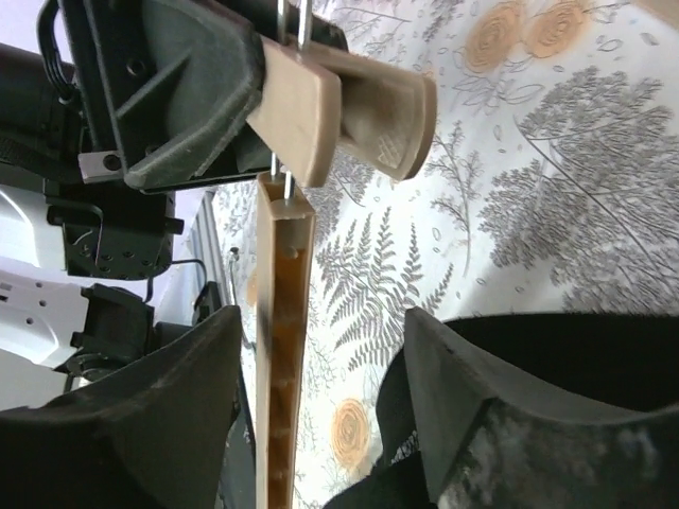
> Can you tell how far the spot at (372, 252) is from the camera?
Approximately 29.7 cm.
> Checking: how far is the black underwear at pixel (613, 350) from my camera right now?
Approximately 16.0 cm.
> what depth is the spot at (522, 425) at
Approximately 6.1 cm.
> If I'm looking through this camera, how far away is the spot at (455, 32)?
Approximately 27.8 cm.
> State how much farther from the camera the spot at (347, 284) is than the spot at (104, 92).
Approximately 14.7 cm.
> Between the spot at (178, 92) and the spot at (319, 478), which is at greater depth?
The spot at (319, 478).
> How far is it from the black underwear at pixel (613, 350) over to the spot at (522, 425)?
Approximately 12.2 cm.
